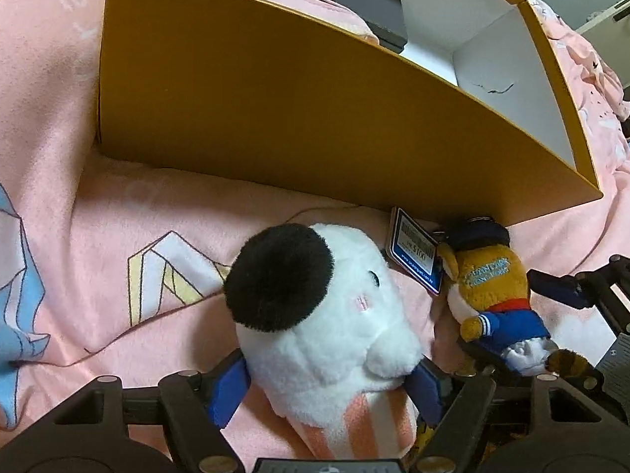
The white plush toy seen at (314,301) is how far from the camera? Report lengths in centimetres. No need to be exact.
12

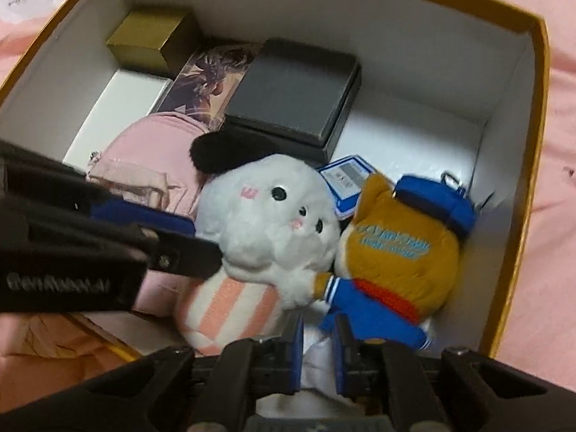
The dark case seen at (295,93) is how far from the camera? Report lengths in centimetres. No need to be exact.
24

